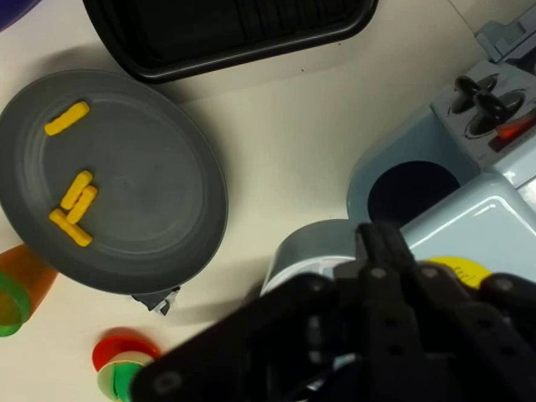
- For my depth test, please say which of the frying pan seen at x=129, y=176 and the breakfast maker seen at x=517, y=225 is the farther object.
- The frying pan.
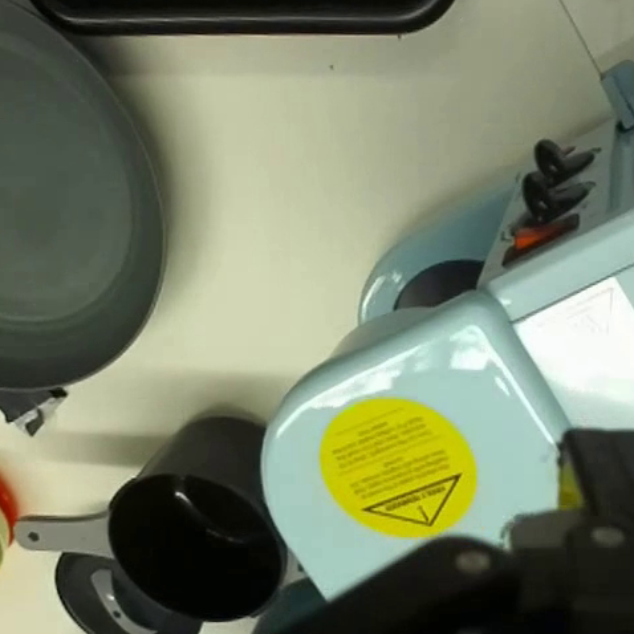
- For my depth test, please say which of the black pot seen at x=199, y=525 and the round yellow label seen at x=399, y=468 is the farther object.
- The black pot.
